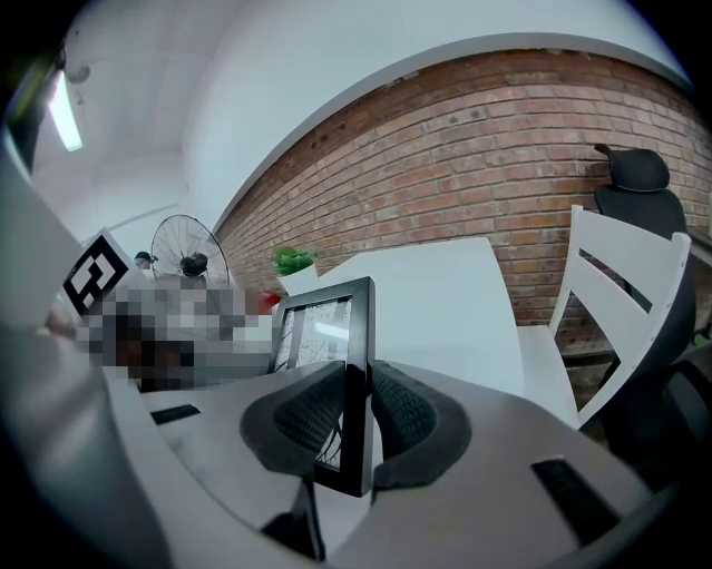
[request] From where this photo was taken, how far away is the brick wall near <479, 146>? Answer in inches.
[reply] 16.0 in.
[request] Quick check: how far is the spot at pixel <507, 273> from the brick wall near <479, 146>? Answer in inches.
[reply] 19.5 in.
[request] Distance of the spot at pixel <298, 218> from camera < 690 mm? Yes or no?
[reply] No.
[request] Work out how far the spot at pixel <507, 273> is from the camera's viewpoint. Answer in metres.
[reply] 0.546 m.
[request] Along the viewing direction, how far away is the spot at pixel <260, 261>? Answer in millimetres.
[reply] 1550 mm.
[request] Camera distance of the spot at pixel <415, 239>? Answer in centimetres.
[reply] 69.8 cm.
